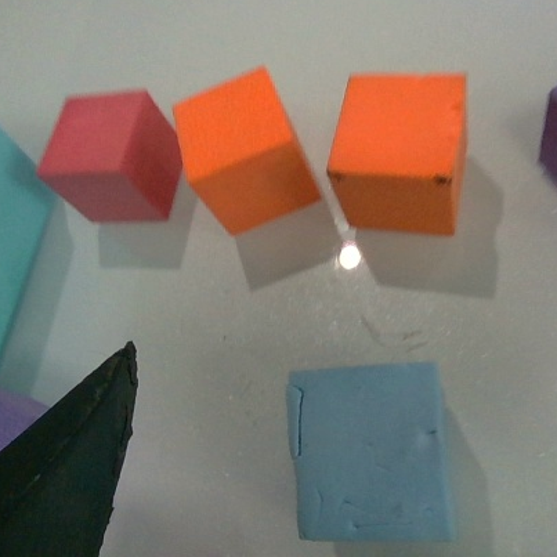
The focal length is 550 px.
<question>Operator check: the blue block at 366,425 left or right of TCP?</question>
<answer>right</answer>
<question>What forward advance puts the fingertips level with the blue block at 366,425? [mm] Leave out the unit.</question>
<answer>66</answer>
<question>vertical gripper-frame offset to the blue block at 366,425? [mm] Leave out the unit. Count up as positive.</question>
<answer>-95</answer>
